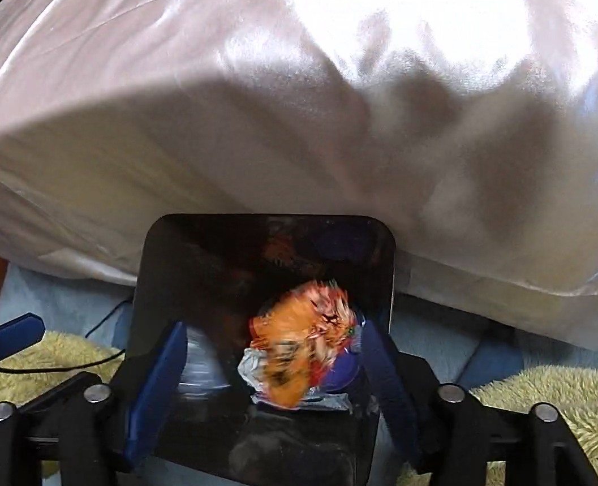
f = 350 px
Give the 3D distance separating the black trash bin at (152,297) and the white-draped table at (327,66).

It's about 23.4 cm.

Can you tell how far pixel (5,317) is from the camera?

Around 57.3 cm.

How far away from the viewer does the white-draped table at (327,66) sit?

The white-draped table at (327,66) sits about 9.2 cm away.

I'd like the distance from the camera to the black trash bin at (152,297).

Roughly 26.3 cm.

